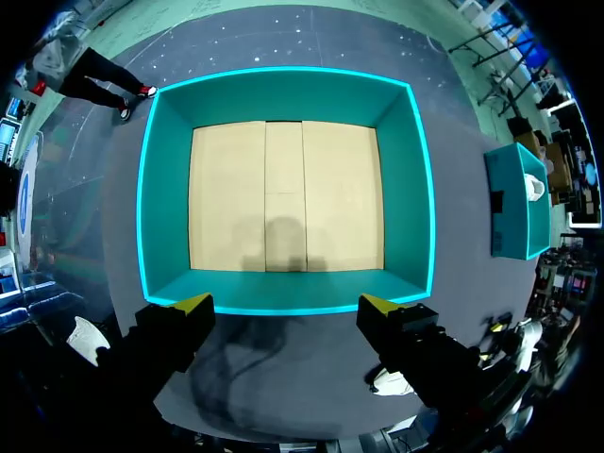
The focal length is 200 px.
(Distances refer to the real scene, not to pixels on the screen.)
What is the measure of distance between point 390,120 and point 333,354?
0.46 metres

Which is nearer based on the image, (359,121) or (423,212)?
(423,212)

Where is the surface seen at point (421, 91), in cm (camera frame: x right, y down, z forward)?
(32.1, -34.1, 34.2)

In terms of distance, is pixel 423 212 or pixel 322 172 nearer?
pixel 423 212

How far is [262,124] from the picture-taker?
1.069 ft

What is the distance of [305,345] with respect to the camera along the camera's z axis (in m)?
0.34

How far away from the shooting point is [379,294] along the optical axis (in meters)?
0.22

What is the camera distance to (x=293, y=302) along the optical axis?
216 millimetres

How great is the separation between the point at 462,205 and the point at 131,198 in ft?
2.49

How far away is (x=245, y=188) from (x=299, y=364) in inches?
14.40

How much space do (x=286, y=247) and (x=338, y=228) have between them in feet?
0.31

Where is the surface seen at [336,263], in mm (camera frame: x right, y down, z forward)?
(72, 65, 335)

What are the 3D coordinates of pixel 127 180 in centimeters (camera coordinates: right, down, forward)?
(-37.3, -10.1, 32.3)

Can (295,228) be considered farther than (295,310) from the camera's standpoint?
Yes

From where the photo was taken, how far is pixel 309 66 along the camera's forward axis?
1.087 feet

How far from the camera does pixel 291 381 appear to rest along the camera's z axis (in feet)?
1.13

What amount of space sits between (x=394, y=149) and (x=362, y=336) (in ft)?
1.18

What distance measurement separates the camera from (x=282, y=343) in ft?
1.12

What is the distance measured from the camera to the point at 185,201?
31.6cm

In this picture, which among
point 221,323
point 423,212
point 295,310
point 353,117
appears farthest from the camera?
point 221,323

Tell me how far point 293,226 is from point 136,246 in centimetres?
33.9

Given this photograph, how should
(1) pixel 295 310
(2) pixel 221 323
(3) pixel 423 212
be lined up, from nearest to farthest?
1. (1) pixel 295 310
2. (3) pixel 423 212
3. (2) pixel 221 323

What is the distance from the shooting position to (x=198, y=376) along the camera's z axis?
0.34 meters
